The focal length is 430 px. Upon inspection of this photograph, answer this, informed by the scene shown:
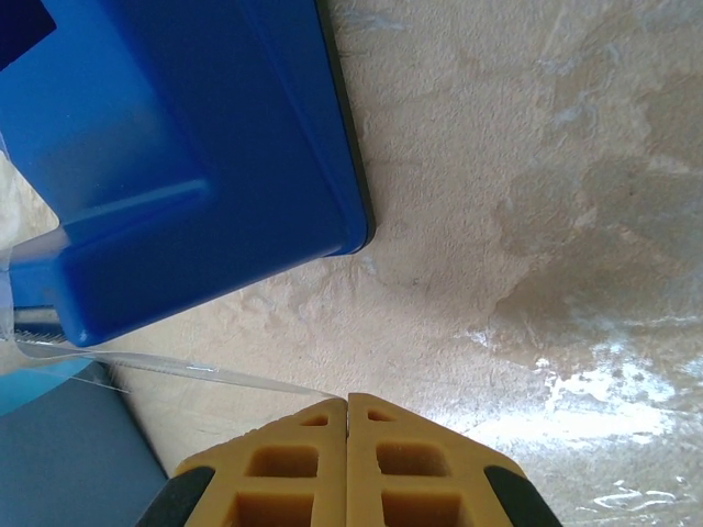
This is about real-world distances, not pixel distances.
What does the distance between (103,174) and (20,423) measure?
0.510 feet

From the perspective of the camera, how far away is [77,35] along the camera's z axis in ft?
0.198

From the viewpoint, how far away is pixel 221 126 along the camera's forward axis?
7.0 cm

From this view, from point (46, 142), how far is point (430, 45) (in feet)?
0.248

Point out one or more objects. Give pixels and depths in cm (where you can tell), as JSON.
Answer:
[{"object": "dispenser", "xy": [186, 143], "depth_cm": 6.6}, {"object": "clear tape strip", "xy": [197, 371]}]

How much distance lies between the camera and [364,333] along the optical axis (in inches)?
4.70

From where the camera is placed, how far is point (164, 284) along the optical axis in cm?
6.4

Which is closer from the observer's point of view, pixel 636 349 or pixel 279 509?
pixel 279 509

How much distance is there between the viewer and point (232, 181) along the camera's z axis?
0.072 m

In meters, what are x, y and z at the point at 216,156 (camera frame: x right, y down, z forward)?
(-0.021, -0.017, 0.070)

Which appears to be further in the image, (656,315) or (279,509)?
(656,315)

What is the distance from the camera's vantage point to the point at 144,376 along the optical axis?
19.0 centimetres

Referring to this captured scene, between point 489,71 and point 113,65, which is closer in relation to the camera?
point 113,65

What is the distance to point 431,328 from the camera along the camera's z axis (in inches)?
4.26

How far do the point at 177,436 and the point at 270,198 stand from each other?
159mm

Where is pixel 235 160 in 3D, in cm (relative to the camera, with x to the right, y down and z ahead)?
(-1.9, -1.7, 7.3)

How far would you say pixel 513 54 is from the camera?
80 mm

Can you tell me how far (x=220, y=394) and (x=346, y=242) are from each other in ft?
0.328
